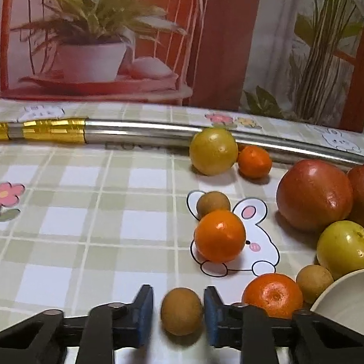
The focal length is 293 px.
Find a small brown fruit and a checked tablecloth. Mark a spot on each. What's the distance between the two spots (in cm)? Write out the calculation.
Small brown fruit: at (181, 311), depth ≈ 15.3 cm
Checked tablecloth: at (46, 232), depth ≈ 21.4 cm
Gap in the image plane ≈ 11.2 cm
Depth gap = 21.4 − 15.3 = 6.1 cm
Total distance = √(gap in the image plane² + depth gap²) = √(11.2² + 6.1²) = 12.8 cm
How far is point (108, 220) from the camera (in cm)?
23.1
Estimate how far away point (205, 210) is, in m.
0.227
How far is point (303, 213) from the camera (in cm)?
22.0
